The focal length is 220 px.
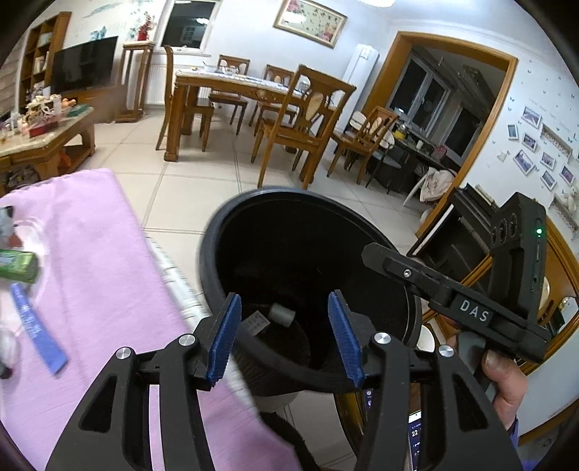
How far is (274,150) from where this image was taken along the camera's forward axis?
98.69 inches

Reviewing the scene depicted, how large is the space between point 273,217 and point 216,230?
0.371ft

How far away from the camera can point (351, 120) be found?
281.8cm

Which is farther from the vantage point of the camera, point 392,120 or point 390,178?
point 390,178

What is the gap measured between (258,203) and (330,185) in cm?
213.9

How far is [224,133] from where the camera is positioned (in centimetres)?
244.9

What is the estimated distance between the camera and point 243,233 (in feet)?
0.966

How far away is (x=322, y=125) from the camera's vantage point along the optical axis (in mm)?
1783

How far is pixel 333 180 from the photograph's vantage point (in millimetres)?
2426

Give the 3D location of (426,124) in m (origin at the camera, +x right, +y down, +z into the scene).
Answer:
(3.013, -2.507, 3.572)

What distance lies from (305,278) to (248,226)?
0.517 feet

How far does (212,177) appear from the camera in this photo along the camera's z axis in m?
1.689

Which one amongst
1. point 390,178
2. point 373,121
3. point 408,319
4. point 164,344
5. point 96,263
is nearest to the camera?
point 164,344

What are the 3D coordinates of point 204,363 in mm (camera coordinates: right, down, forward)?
(-30, 45, 70)

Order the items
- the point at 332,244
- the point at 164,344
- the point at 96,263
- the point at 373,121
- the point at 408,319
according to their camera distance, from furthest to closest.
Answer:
the point at 373,121, the point at 332,244, the point at 408,319, the point at 96,263, the point at 164,344

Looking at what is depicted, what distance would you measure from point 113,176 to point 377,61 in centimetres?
385.6

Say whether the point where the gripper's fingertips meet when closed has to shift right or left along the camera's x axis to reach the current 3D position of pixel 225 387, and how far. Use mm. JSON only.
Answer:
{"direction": "left", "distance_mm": 40}

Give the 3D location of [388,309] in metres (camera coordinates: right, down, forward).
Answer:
(0.141, 0.092, 0.274)

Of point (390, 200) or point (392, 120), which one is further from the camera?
point (390, 200)

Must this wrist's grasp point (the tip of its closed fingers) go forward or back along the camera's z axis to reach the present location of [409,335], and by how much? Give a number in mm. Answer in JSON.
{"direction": "forward", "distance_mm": 82}

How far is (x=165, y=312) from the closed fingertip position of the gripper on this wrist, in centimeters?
9.4

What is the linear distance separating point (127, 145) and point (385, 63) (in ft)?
12.159

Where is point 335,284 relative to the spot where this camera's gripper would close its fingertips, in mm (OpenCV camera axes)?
(87, 38, 248)

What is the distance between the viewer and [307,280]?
0.399 meters

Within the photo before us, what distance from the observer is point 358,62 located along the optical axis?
2.337 metres

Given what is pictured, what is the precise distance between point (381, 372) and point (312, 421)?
894 millimetres

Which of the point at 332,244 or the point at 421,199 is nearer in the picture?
the point at 332,244
